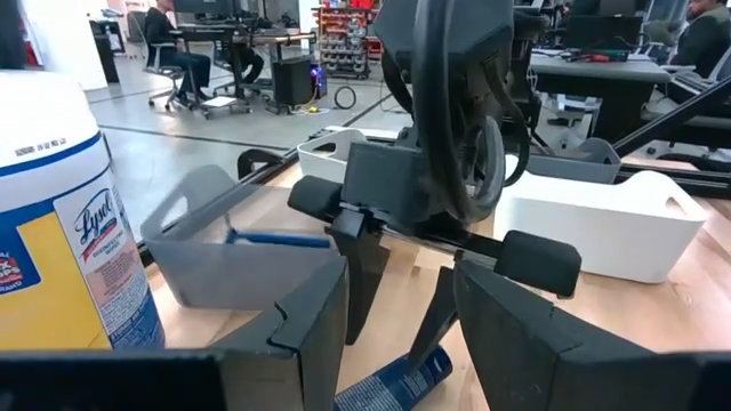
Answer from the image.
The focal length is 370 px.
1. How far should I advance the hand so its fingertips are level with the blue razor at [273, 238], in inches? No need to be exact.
The blue razor at [273, 238] is 8 in ahead.
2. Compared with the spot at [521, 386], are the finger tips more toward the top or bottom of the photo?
The finger tips are nearer the top of the photo than the spot at [521, 386].
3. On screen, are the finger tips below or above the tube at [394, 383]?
In the photo, the finger tips are above the tube at [394, 383].
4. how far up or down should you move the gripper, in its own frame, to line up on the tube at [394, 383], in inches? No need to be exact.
It's 6 in down in the gripper's frame.
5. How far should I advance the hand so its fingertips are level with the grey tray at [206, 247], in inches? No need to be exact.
The grey tray at [206, 247] is 7 in ahead.
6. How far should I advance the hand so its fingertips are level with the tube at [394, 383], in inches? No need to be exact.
The tube at [394, 383] is 4 in ahead.
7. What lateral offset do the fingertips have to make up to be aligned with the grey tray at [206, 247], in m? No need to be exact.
Probably 0.15 m left.
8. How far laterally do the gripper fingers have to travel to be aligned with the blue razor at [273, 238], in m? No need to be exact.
Close to 0.10 m left.
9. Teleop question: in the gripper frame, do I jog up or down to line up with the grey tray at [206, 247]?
The gripper should go down.
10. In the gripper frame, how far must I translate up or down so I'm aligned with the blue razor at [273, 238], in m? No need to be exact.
Move the gripper 0.09 m down.
